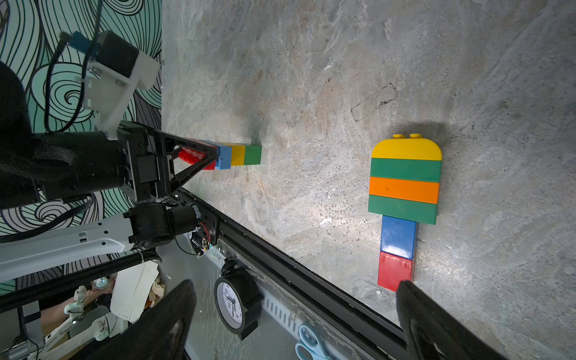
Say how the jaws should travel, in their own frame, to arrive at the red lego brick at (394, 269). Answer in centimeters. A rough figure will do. right: 11 / down: 9 / forward: 9
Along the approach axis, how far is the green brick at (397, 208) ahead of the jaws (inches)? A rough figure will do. 5
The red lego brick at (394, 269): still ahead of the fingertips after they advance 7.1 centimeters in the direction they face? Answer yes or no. yes
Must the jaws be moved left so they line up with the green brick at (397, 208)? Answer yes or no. no
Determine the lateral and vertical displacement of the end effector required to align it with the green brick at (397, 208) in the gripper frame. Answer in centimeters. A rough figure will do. right: 11 / down: 3
